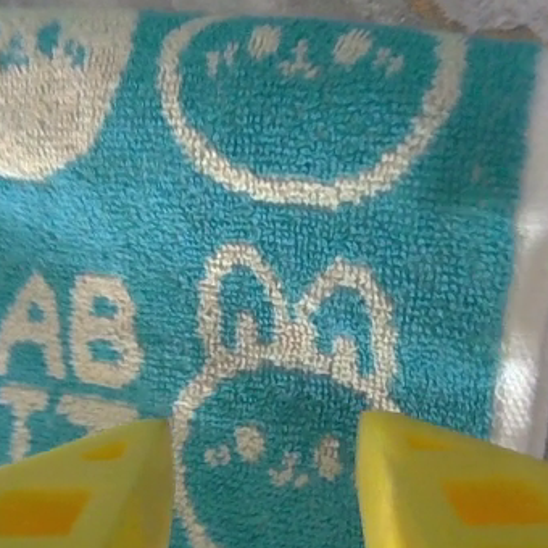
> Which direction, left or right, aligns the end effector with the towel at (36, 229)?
left
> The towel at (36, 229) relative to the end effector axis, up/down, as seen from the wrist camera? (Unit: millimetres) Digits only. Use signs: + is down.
-13
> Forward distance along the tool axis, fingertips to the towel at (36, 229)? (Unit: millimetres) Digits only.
45
